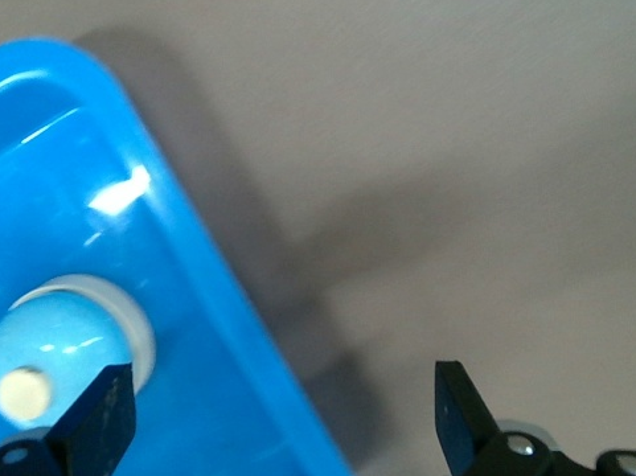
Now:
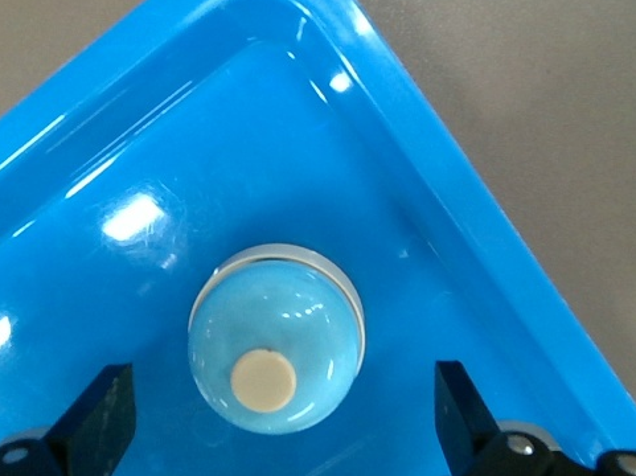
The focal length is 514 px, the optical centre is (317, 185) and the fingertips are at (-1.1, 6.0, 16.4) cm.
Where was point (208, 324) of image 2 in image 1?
out of view
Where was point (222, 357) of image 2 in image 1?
out of view
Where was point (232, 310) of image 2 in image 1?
[11, 335]
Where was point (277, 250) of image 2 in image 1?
[66, 281]
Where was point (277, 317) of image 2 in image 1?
[44, 343]
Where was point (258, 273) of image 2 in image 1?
[39, 304]
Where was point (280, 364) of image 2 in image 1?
[39, 380]
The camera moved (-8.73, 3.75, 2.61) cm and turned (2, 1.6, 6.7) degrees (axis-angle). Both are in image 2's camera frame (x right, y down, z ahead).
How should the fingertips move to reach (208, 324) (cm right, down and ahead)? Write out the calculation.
Same point in image 1: out of view, so can't triangulate
Estimated depth ≈ 16.6 cm
Right of the camera = (x - centre x) × depth / focal length = (208 - 317) × 16.6 / 514 = -3.5 cm
Down from the camera = (y - centre y) × depth / focal length = (324 - 185) × 16.6 / 514 = 4.5 cm
From the fingertips = (right, down, depth) - fingertips = (-3.5, 4.5, 16.6) - (-1.1, 6.0, 16.4) = (-2.4, -1.5, 0.2) cm
Would the fingertips close on that exact spot? maybe
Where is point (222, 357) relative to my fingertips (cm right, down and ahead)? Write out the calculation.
Same point in image 1: out of view, so can't triangulate
Estimated depth ≈ 16.1 cm
Right of the camera = (x - centre x) × depth / focal length = (222 - 317) × 16.1 / 514 = -3.0 cm
Down from the camera = (y - centre y) × depth / focal length = (357 - 185) × 16.1 / 514 = 5.4 cm
From the fingertips = (right, down, depth) - fingertips = (-3.0, 5.4, 16.1) - (-1.1, 6.0, 16.4) = (-1.9, -0.6, -0.3) cm
Would the fingertips close on that exact spot? yes
